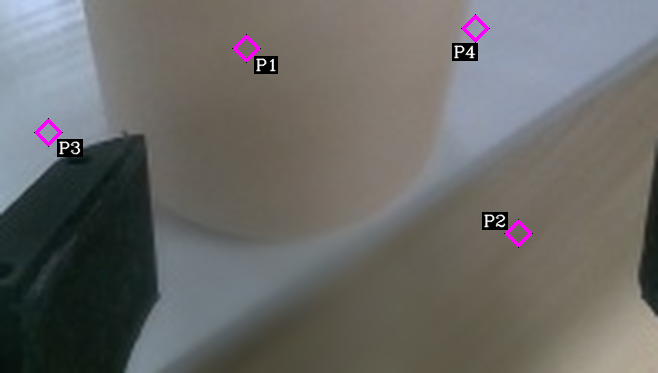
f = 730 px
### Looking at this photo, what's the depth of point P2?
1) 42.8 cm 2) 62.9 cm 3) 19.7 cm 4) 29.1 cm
3

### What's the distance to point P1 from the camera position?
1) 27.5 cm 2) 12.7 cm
2

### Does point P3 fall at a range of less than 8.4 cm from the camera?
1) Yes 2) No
2

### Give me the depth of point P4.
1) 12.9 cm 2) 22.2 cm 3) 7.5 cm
2

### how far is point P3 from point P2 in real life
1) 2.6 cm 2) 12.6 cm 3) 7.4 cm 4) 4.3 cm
2

